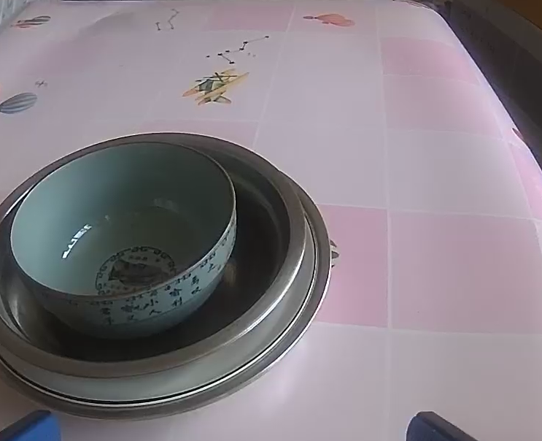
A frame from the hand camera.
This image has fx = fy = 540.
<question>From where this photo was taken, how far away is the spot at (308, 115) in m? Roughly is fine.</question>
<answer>0.45 m</answer>
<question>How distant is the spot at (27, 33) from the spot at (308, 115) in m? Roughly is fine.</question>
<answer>0.43 m</answer>
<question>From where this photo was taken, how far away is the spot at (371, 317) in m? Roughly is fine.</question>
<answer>0.30 m</answer>
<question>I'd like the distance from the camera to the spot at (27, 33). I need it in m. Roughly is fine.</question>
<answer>0.65 m</answer>
